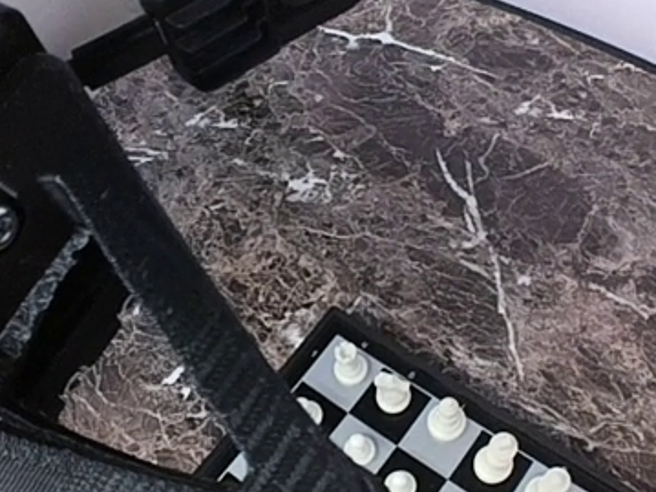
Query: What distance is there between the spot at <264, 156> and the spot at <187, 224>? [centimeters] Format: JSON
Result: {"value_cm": 7}
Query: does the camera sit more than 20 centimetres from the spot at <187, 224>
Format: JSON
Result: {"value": true}
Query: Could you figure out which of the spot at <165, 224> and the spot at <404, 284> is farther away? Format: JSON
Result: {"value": "spot at <404, 284>"}
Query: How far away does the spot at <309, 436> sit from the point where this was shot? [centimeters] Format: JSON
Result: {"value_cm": 8}
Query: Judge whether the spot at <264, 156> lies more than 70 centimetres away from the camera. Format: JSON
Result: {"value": false}
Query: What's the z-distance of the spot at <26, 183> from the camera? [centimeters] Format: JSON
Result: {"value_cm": 8}
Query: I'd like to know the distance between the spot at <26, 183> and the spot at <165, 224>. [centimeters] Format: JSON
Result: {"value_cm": 2}
